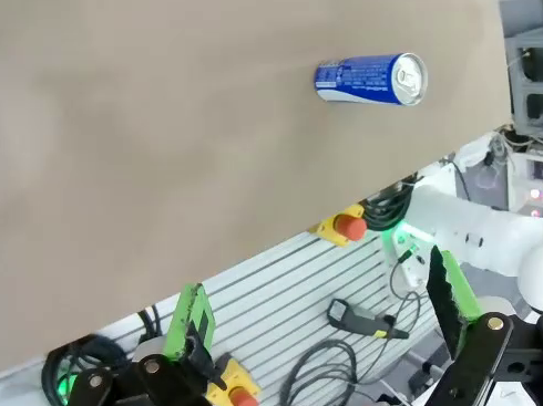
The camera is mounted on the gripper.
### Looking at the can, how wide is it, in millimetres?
46 millimeters

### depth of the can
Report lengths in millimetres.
360 millimeters

